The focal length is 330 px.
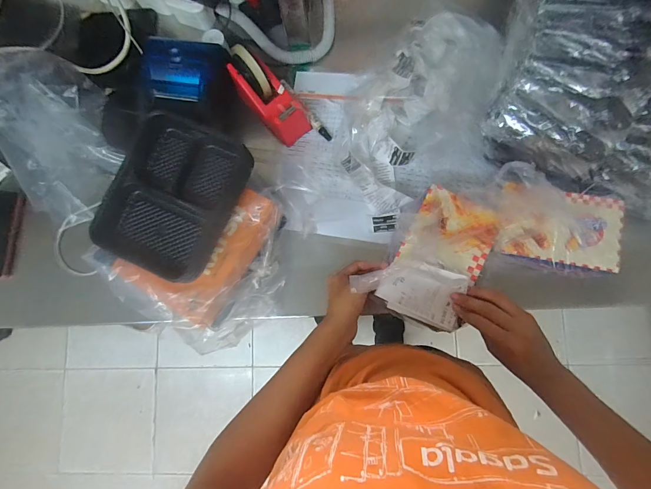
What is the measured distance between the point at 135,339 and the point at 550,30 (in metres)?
1.530

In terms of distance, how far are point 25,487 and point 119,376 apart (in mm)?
501

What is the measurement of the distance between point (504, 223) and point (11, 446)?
1850mm

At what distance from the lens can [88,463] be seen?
127.1 cm

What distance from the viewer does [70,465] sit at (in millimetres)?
1266

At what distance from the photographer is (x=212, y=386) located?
4.244 feet

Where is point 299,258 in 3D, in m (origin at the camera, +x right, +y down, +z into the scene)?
(-0.047, 0.026, 0.608)

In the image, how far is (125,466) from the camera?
1.255m

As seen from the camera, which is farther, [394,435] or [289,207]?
[289,207]

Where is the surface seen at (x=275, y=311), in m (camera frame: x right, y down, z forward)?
(-0.083, 0.110, 0.549)

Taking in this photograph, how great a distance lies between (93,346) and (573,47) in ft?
5.504

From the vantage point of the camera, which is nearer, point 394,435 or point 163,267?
point 394,435

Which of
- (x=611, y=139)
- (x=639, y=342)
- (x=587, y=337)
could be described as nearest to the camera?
(x=611, y=139)

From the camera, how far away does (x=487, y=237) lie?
0.449 meters

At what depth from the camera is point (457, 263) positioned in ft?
1.464

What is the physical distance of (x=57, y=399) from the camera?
4.325 feet

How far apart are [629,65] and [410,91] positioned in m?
0.278

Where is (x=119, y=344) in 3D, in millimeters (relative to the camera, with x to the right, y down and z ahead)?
(-820, 399, 1327)

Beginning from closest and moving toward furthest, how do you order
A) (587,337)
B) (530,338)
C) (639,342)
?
(530,338), (639,342), (587,337)

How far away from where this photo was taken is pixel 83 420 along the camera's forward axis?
130.7cm

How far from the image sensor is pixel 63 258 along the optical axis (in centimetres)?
63.0

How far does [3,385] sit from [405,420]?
69.98 inches
